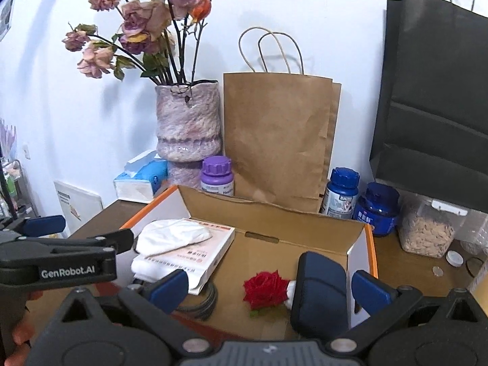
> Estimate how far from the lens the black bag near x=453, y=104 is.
Approximately 27.1 cm.
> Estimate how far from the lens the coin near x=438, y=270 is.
Approximately 37.4 cm.
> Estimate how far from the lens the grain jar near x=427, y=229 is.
Approximately 38.1 cm.
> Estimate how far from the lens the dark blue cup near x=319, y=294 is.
Approximately 27.5 cm.
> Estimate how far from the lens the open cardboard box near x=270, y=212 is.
Approximately 39.6 cm.
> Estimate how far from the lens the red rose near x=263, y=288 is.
Approximately 29.0 cm.
